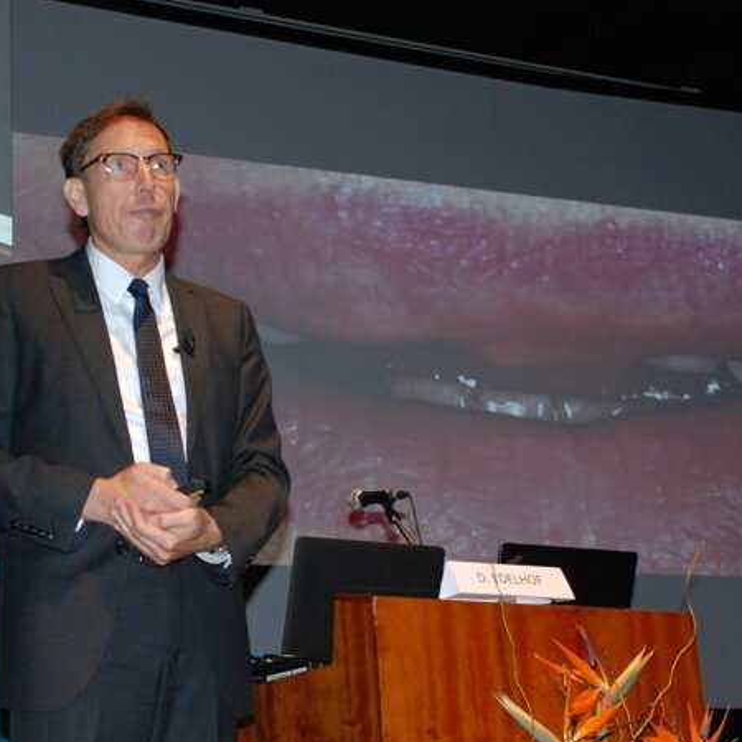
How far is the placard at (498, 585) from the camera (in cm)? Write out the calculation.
Opposite edges: (440, 582), (572, 590)
Actual span ~ 27.5 cm
Span in the image = sqrt((572 - 440)**2 + (590 - 582)**2) = 132 px
Focal length ~ 1750 px
Distance = focal length * actual span / span in the image = 1750 * 27.5 / 132 = 364.6 cm
